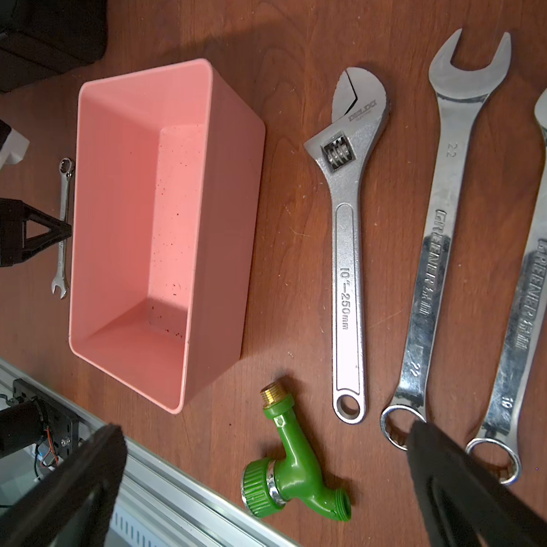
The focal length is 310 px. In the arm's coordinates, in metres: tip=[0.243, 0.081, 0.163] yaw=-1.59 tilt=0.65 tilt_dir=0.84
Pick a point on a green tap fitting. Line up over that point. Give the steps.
Green tap fitting: at (290, 468)
Spot straight below the gripper: (375, 334)
Gap right in the picture ≈ -0.059 m
Gap up in the picture ≈ -0.106 m
Picture right, in the arm's axes = (cos(yaw), sin(yaw)) = (cos(-1.59), sin(-1.59)) = (-0.019, -1.000)
Picture up, in the arm's axes = (-sin(yaw), cos(yaw)) = (1.000, -0.019)
Move = gap right × picture right + gap up × picture up = -0.059 × (-0.019, -1.000) + (-0.106) × (1.000, -0.019) = (-0.105, 0.061) m
Goal = tip + move = (0.243, 0.081) + (-0.105, 0.061) = (0.138, 0.142) m
Distance to move = √((-0.105)² + 0.061²) = 0.121 m
Lined up to begin with (within 0.02 m)? 0.121 ≥ 0.02, so no
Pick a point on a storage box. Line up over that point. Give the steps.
Storage box: at (167, 213)
Spot straight below the gripper: (375, 334)
Gap right in the picture ≈ -0.218 m
Gap up in the picture ≈ 0.094 m
Picture right, in the arm's axes = (cos(yaw), sin(yaw)) = (cos(-1.59), sin(-1.59)) = (-0.019, -1.000)
Picture up, in the arm's axes = (-sin(yaw), cos(yaw)) = (1.000, -0.019)
Move = gap right × picture right + gap up × picture up = -0.218 × (-0.019, -1.000) + 0.094 × (1.000, -0.019) = (0.098, 0.216) m
Goal = tip + move = (0.243, 0.081) + (0.098, 0.216) = (0.341, 0.297) m
Distance to move = √(0.098² + 0.216²) = 0.237 m
Lined up to begin with (within 0.02 m)? 0.237 ≥ 0.02, so no
